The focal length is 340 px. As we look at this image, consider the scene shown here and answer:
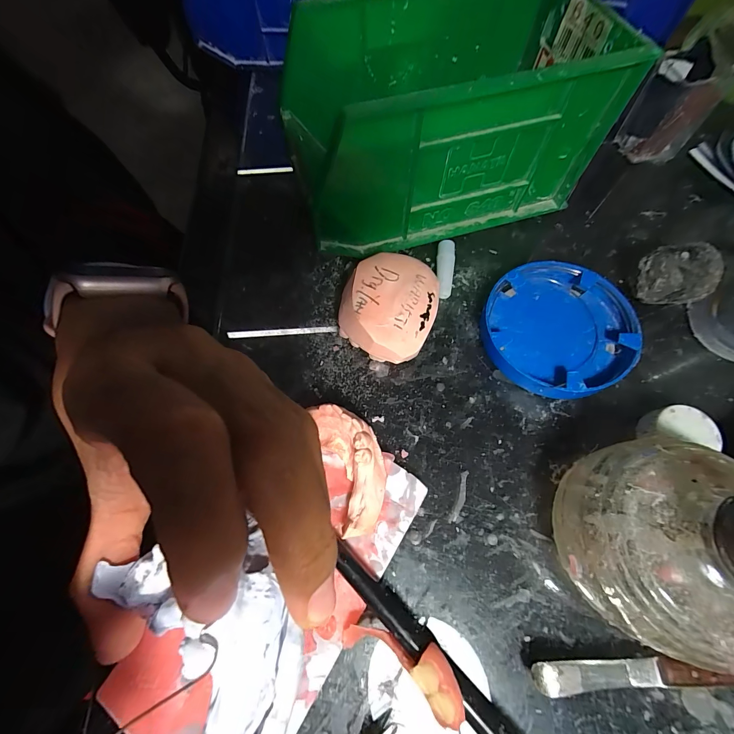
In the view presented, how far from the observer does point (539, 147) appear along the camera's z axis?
0.603 ft

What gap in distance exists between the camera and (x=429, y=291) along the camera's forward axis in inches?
7.15

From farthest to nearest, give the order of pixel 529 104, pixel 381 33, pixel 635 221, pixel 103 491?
pixel 635 221 > pixel 381 33 > pixel 529 104 > pixel 103 491

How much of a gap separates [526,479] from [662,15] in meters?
0.300

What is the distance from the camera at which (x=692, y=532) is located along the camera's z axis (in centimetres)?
10.9

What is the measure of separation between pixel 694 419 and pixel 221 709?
21.1cm

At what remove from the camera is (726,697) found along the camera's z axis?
5.21 inches

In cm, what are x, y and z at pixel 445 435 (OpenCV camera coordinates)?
(4.1, 3.6, 17.7)

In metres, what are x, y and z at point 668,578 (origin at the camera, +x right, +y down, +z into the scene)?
(0.098, 0.069, 0.109)

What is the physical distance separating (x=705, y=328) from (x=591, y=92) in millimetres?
139

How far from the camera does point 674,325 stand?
0.643 feet

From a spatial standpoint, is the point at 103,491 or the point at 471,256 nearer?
the point at 103,491

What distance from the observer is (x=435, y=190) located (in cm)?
19.0

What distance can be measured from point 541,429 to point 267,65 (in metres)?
0.368

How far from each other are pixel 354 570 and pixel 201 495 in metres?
0.110

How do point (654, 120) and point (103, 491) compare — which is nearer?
point (103, 491)

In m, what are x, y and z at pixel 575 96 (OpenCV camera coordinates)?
(0.099, -0.129, 0.161)

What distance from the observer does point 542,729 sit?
13.1cm

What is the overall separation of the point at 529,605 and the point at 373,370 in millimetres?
129

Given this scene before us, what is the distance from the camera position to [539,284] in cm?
20.4

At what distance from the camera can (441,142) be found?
162 mm

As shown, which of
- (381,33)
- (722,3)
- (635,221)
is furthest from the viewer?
(722,3)

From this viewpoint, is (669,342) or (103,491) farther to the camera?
(669,342)
